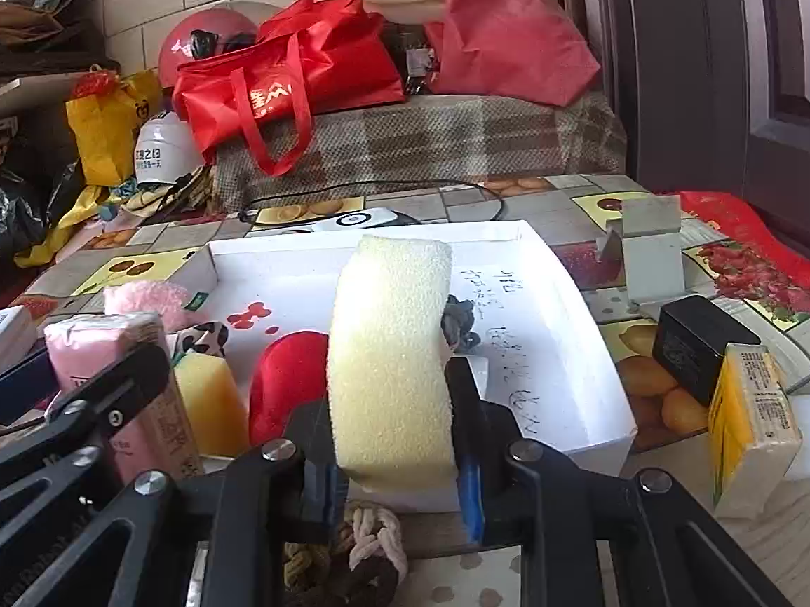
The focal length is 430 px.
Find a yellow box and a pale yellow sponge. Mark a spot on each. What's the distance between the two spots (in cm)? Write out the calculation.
Yellow box: pixel (750, 413), depth ~ 12.4 cm
Pale yellow sponge: pixel (392, 357), depth ~ 8.6 cm
Offset across the image ~ 15.0 cm
Depth offset = 12.4 - 8.6 = 3.8 cm
Straight-line distance = sqrt(offset across the image**2 + depth offset**2) = sqrt(15.0**2 + 3.8**2) = 15.5 cm
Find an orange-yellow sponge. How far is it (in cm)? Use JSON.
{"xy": [210, 402], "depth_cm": 17.1}
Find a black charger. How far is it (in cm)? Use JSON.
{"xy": [697, 346], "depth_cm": 19.8}
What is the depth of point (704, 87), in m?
0.612
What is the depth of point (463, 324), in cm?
23.6
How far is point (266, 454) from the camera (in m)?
0.076
